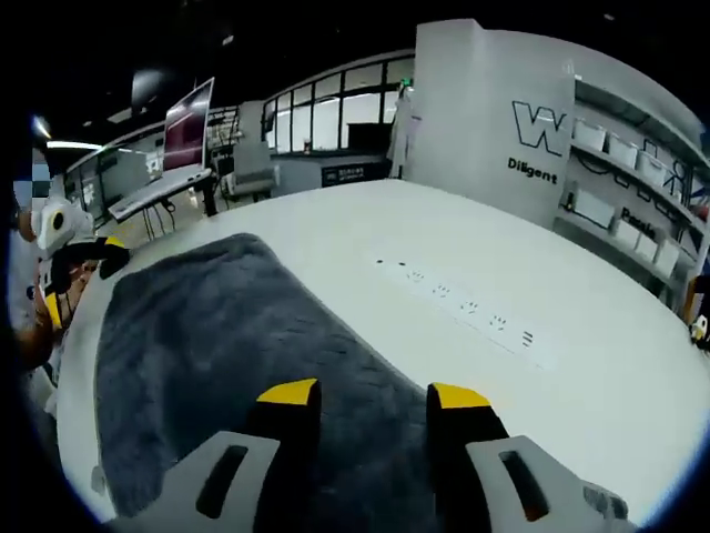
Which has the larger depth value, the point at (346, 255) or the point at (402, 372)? The point at (346, 255)
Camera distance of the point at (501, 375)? About 19.7 centimeters
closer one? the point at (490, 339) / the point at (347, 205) The point at (490, 339)
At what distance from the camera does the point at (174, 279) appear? About 20.5 centimeters
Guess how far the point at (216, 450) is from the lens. About 4.5 centimeters
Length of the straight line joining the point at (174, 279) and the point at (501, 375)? About 37.5 centimeters
